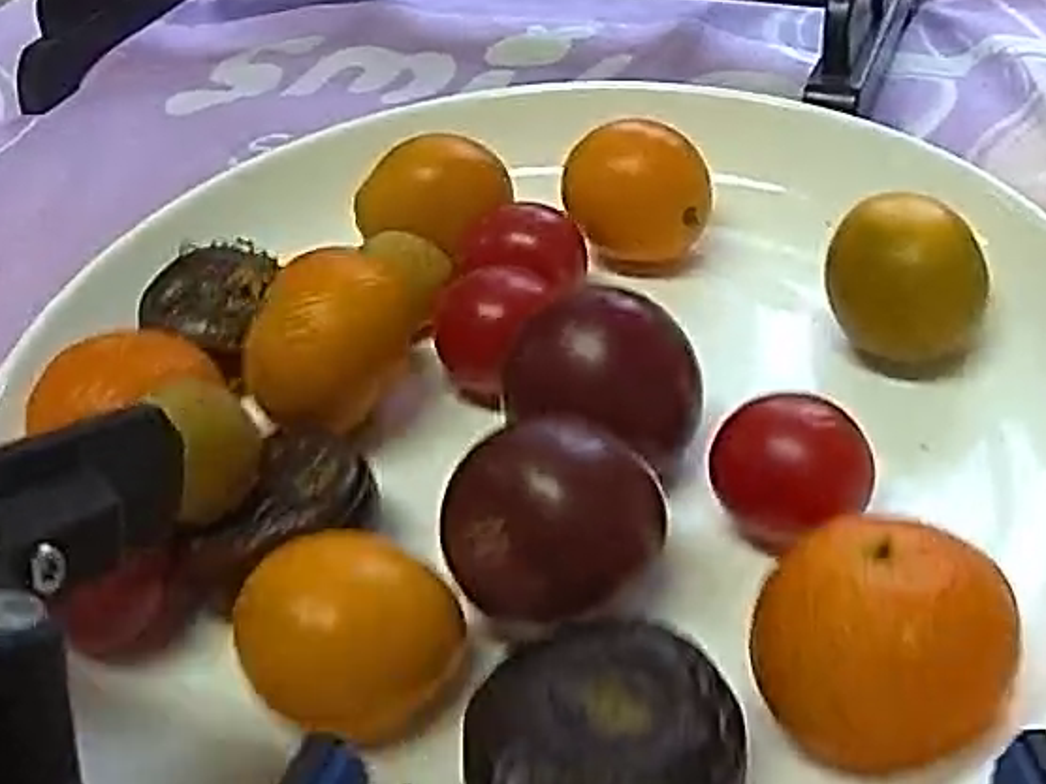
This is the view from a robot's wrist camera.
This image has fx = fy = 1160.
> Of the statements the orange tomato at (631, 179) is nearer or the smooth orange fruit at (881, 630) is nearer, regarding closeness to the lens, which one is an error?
The orange tomato is nearer.
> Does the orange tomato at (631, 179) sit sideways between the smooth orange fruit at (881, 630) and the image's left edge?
Yes.
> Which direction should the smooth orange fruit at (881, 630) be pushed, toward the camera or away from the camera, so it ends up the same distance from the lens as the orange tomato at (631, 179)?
Away from the camera.
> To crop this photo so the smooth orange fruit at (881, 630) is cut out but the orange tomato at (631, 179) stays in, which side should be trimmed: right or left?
Right.
